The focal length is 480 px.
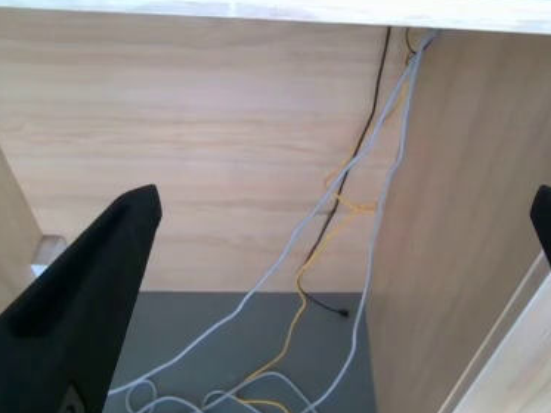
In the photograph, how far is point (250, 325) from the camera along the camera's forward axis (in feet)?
3.840

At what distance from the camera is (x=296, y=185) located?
983mm

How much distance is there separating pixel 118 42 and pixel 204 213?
0.388 meters

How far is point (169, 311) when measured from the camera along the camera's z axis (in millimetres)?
1198

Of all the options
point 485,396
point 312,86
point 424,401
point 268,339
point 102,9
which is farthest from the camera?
point 268,339

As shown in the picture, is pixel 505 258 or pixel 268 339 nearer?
pixel 505 258

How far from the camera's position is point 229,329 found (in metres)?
1.167

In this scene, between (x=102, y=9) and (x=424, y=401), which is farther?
(x=424, y=401)

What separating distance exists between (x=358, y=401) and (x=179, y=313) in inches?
18.40

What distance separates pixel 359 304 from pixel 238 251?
331mm

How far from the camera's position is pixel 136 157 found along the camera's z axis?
96.1cm

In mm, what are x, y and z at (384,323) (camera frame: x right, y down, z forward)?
(222, 242, 982)

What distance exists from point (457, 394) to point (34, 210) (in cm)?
90.3

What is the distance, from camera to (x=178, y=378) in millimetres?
1101

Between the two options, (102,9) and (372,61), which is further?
(372,61)

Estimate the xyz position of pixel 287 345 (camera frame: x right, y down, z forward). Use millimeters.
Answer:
(27, 329, 1140)

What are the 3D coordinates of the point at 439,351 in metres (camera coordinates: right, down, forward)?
(0.228, 0.205, 0.665)

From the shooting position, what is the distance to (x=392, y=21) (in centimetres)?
27.3

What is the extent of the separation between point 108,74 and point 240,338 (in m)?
0.645

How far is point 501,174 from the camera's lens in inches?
19.31

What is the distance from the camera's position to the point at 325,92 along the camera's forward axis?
0.833 m

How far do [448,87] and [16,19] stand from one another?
65.0cm

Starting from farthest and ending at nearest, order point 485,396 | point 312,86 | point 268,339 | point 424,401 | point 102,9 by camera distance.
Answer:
point 268,339, point 312,86, point 424,401, point 485,396, point 102,9
